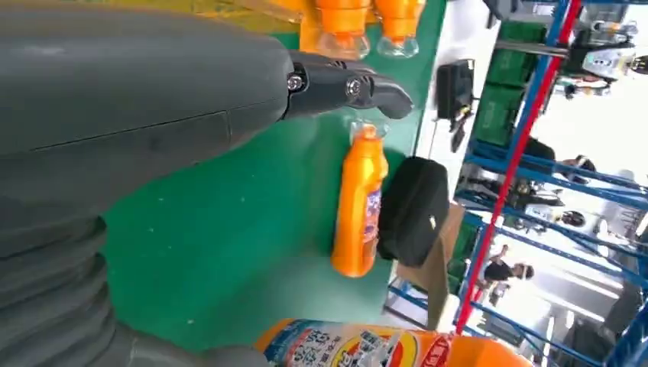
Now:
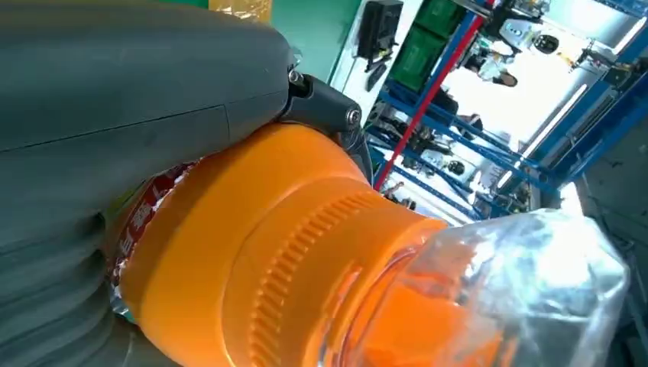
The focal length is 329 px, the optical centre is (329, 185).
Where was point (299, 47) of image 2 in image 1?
[382, 120]
